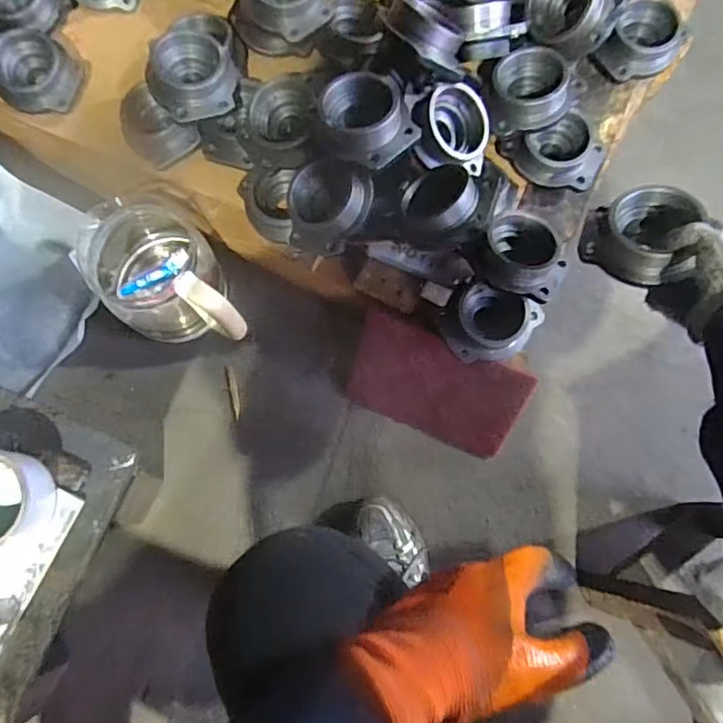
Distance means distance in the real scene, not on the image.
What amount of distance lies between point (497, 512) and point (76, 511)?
20.66 inches

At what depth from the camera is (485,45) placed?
2.363ft

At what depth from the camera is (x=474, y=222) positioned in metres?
0.61

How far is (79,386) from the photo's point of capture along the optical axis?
0.82 metres

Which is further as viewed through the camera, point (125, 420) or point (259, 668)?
point (125, 420)

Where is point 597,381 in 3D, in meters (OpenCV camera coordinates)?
(0.341, 0.032, 0.817)

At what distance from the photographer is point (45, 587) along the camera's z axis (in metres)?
0.50

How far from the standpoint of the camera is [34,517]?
0.49m

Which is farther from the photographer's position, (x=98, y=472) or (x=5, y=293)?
(x=5, y=293)

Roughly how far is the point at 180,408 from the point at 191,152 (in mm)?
346

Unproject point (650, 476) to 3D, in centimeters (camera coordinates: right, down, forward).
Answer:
(41.2, 16.6, 79.4)

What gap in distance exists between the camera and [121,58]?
2.733 ft

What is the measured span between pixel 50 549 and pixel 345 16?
732mm

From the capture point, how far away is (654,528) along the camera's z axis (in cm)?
74.4

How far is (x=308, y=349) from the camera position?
844 millimetres

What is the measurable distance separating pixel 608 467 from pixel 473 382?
0.26 m

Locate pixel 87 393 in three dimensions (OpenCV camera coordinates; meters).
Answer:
(-0.401, 0.050, 0.826)

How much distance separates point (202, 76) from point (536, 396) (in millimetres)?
596

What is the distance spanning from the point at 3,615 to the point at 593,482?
0.71 m

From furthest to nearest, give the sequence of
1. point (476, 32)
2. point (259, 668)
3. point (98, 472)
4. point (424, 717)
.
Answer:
point (476, 32), point (98, 472), point (259, 668), point (424, 717)

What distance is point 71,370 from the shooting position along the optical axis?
0.82m

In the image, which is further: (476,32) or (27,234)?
(27,234)

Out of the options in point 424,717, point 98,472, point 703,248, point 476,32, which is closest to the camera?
point 424,717
